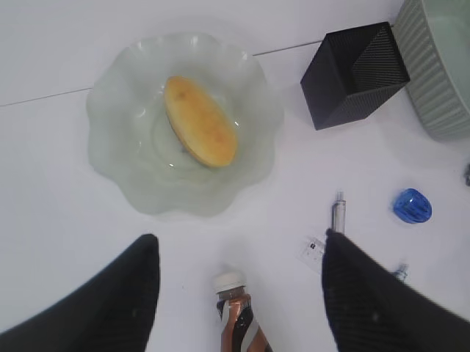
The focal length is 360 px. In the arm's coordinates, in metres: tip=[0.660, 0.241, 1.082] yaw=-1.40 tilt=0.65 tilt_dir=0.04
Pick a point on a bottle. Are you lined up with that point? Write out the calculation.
Bottle: pixel (242, 334)
Where the gripper would land, going straight down: (212, 264)
Error right in the picture ≈ 0.030 m
Error up in the picture ≈ -0.066 m
Picture right, in the arm's axes = (cos(yaw), sin(yaw)) = (cos(-1.40), sin(-1.40)) = (0.170, -0.985)
Picture up, in the arm's axes = (-sin(yaw), cos(yaw)) = (0.985, 0.170)
Move = error right × picture right + error up × picture up = 0.030 × (0.170, -0.985) + (-0.066) × (0.985, 0.170) = (-0.060, -0.041) m
Goal = tip + move = (0.660, 0.241) + (-0.060, -0.041) = (0.600, 0.200) m
Distance to move = √((-0.060)² + (-0.041)²) = 0.073 m
Lined up (within 0.02 m)? 0.073 ≥ 0.02, so no
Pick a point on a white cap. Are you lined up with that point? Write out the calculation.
White cap: pixel (230, 280)
Where the gripper would land, going straight down: (212, 264)
Error right in the picture ≈ 0.018 m
Error up in the picture ≈ -0.016 m
Picture right, in the arm's axes = (cos(yaw), sin(yaw)) = (cos(-1.40), sin(-1.40)) = (0.170, -0.985)
Picture up, in the arm's axes = (-sin(yaw), cos(yaw)) = (0.985, 0.170)
Move = error right × picture right + error up × picture up = 0.018 × (0.170, -0.985) + (-0.016) × (0.985, 0.170) = (-0.013, -0.020) m
Goal = tip + move = (0.660, 0.241) + (-0.013, -0.020) = (0.647, 0.221) m
Distance to move = √((-0.013)² + (-0.020)²) = 0.024 m
Lined up (within 0.02 m)? 0.024 ≥ 0.02, so no
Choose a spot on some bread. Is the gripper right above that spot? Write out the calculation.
Bread: pixel (200, 122)
Where the gripper would land, going straight down: (212, 264)
Error right in the picture ≈ -0.019 m
Error up in the picture ≈ 0.147 m
Picture right, in the arm's axes = (cos(yaw), sin(yaw)) = (cos(-1.40), sin(-1.40)) = (0.170, -0.985)
Picture up, in the arm's axes = (-sin(yaw), cos(yaw)) = (0.985, 0.170)
Move = error right × picture right + error up × picture up = -0.019 × (0.170, -0.985) + 0.147 × (0.985, 0.170) = (0.142, 0.044) m
Goal = tip + move = (0.660, 0.241) + (0.142, 0.044) = (0.802, 0.285) m
Distance to move = √(0.142² + 0.044²) = 0.149 m
Lined up (within 0.02 m)? 0.149 ≥ 0.02, so no
